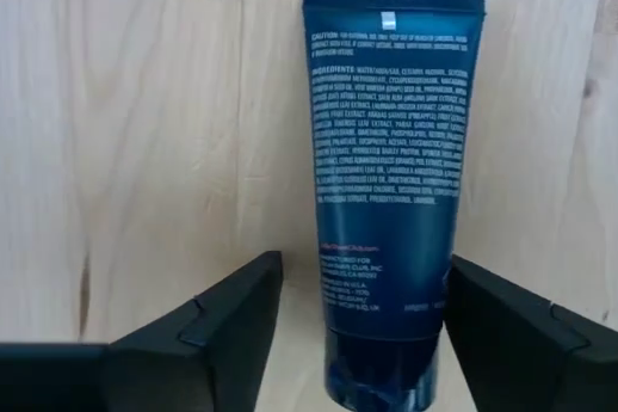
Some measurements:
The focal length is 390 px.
**Question:** How far should you strafe to line up with the small navy tube? Reply in plain English.
**Answer:** 5 millimetres to the right, more or less.

**Question:** up/down in my cam frame to face the small navy tube
Reply in plain English.
**Answer:** Up, toward the small navy tube.

**Question:** How much distance separates the camera from the small navy tube? Reply in plain English.
**Answer:** 81 millimetres from the camera.

